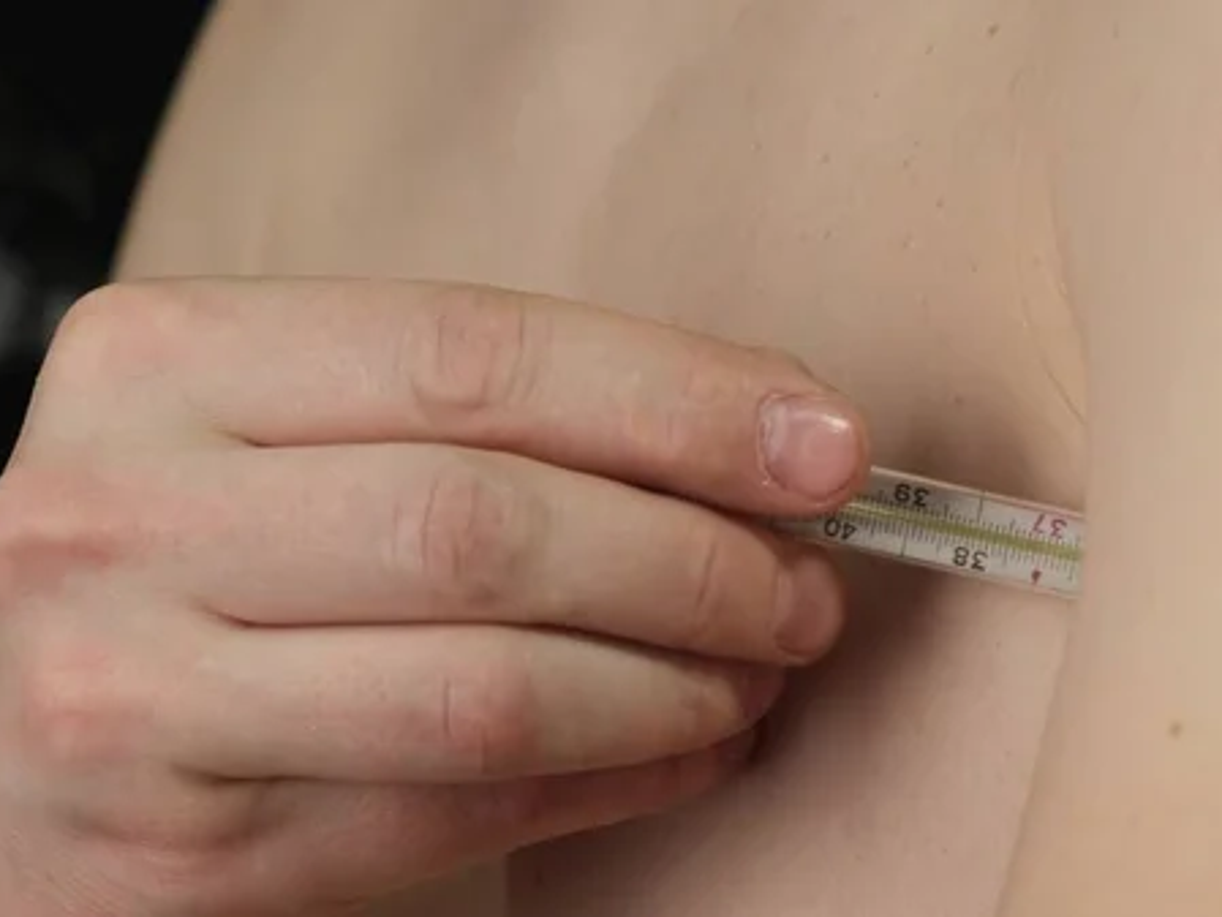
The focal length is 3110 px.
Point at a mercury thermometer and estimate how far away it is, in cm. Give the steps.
Location: (956, 531)
Edges: (779, 521), (1081, 553)
Size in the image = sqrt((1081 - 779)^2 + (553 - 521)^2) = 304 px
Physical size: about 3.7 cm
Distance = focal length * physical size / size in the image = 3110 * 3.7 / 304 = 37.9 cm
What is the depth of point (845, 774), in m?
0.386
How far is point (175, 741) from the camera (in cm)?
38.9
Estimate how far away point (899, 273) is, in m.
0.386
